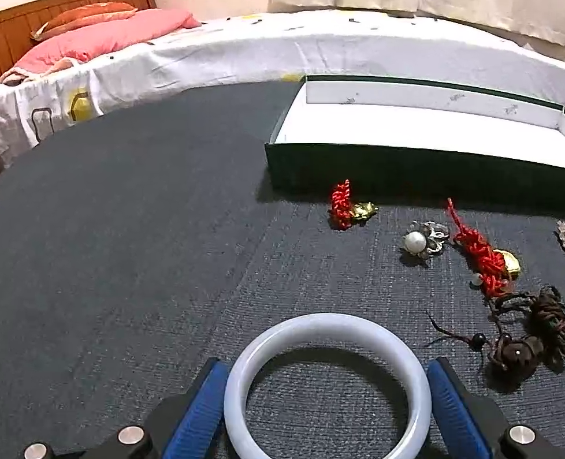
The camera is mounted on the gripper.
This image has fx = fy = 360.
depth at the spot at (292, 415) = 116 mm
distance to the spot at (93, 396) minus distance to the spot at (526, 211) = -79 mm
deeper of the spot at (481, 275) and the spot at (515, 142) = The spot at (515, 142)
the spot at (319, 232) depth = 200 mm
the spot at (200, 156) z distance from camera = 304 mm
